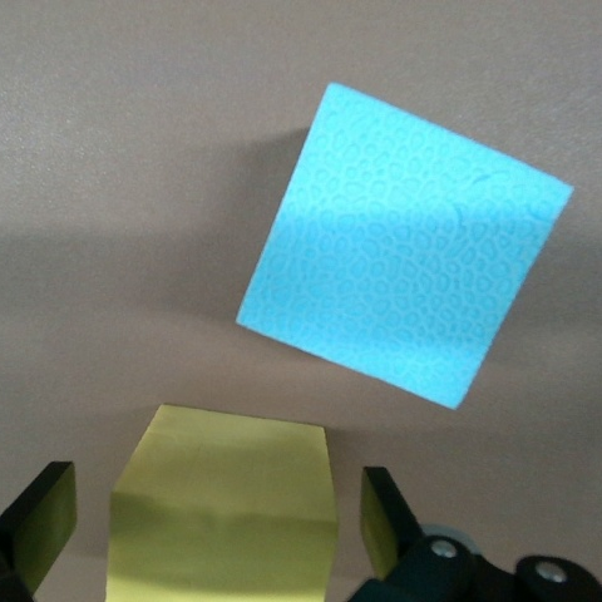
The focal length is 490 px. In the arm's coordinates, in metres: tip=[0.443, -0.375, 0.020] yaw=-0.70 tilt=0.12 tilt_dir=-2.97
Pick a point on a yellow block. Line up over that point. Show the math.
Yellow block: at (222, 514)
Spot straight below the gripper: (219, 490)
Offset right in the image ≈ 0.006 m
Offset up in the image ≈ 0.014 m (as if seen from straight overhead; perspective puts the point's pixel below the landing spot)
Image right, in the arm's axes = (cos(yaw), sin(yaw)) = (cos(-0.70), sin(-0.70)) = (0.765, -0.644)
Image up, in the arm's axes = (-sin(yaw), cos(yaw)) = (0.644, 0.765)
Move = offset right × image right + offset up × image up = 0.006 × (0.765, -0.644) + 0.014 × (0.644, 0.765) = (0.014, 0.007) m
Goal = tip + move = (0.443, -0.375) + (0.014, 0.007) = (0.457, -0.368) m
Length of the move = √(0.014² + 0.007²) = 0.016 m
Already lined up (within 0.02 m)? 0.016 < 0.02, so yes
